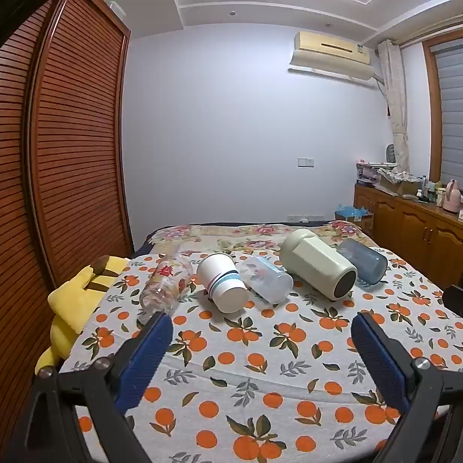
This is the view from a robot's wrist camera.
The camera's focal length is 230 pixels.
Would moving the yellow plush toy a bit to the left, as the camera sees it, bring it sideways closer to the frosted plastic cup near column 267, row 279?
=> no
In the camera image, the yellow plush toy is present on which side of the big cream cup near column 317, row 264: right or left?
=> left
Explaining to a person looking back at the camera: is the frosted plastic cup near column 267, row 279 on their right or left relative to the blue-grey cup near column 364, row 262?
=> right
